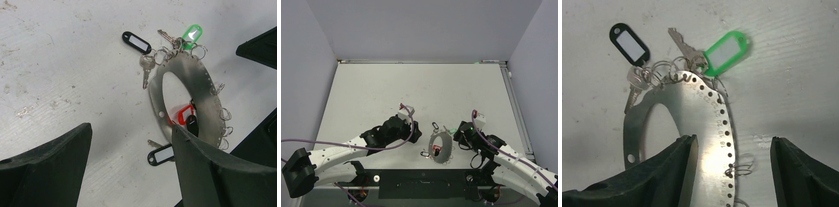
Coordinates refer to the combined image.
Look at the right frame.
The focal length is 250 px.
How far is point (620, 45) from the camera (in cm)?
23.8
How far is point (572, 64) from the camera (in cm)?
26.7
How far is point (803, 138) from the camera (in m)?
0.198
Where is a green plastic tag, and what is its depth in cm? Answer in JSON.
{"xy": [726, 52], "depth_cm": 20.3}
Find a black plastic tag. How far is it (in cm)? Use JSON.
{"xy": [629, 43], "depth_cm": 23.4}
